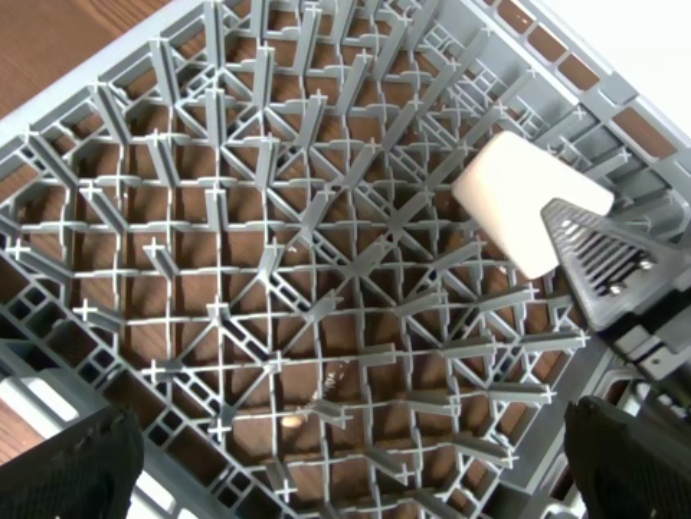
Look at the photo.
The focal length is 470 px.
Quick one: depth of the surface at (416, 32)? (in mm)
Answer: It's roughly 474 mm from the lens.
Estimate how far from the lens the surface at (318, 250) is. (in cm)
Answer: 40.5 cm, roughly.
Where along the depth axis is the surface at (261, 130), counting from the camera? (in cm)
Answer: Depth: 42.0 cm.
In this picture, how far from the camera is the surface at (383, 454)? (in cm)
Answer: Approximately 37.4 cm.
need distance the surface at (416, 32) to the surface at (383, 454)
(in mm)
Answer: About 402 mm, straight-line.
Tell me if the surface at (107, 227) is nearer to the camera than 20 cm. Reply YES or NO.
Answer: NO
